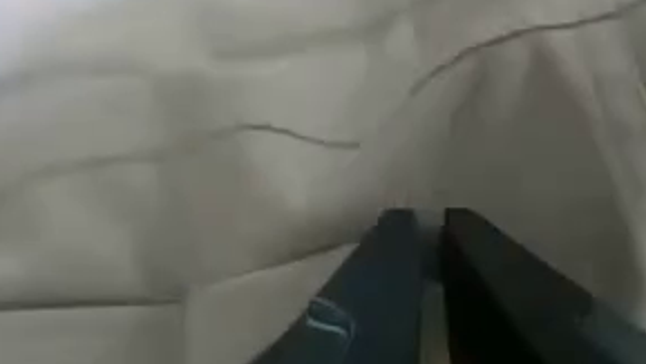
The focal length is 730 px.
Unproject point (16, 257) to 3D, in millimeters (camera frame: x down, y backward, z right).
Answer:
(21, -215, -87)

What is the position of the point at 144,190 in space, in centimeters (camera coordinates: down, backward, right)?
(0.2, -21.6, -5.2)

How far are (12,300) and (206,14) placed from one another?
9.9 cm

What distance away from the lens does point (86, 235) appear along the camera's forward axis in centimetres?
21.5

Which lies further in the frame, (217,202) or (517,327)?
(217,202)

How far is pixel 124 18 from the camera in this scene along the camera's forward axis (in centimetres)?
19.7

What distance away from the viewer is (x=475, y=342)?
84 millimetres

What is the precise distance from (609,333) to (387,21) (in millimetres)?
156

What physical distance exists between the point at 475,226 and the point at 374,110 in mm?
116

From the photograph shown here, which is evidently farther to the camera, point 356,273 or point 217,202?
point 217,202

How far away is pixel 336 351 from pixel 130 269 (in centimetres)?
15.9

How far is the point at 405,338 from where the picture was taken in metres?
0.068

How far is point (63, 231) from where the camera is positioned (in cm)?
21.6

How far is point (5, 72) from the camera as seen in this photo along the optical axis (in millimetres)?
204

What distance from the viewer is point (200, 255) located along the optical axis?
212 millimetres

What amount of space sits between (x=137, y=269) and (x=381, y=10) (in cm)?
10.2

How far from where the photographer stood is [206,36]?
20.7 centimetres

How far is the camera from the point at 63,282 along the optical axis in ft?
0.704

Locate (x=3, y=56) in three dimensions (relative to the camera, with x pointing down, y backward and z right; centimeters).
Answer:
(-3.4, -19.9, -8.6)

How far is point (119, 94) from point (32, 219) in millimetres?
44
